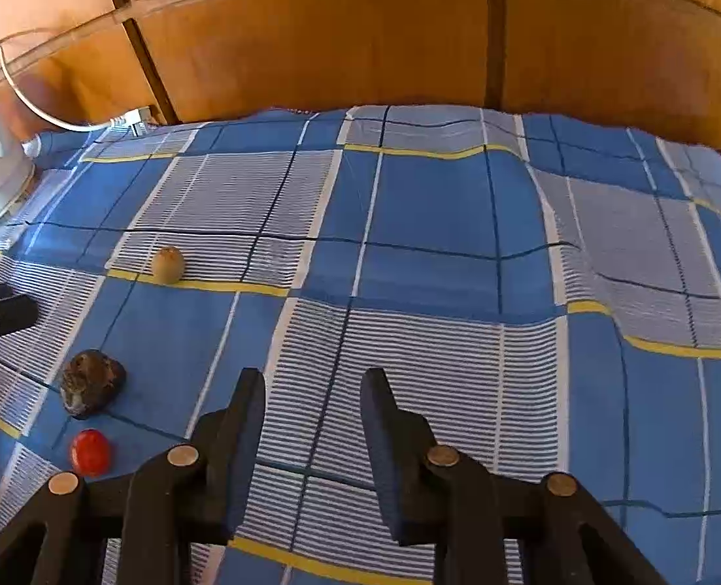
Work out how far pixel x=395, y=516 is from the camera's viewpoint. [mm] Number only.

70

Need depth of pixel x=194, y=205 from the camera. [mm] Number only.

318

Work out whether pixel x=117, y=459 or pixel x=119, y=46 is the more distant one.

pixel x=119, y=46

I'm trying to figure out if pixel x=336, y=198 or pixel x=572, y=251 is closer to the camera. Which?

pixel x=572, y=251

What's the range from the camera to pixel x=380, y=457, in mm? Number only.

89

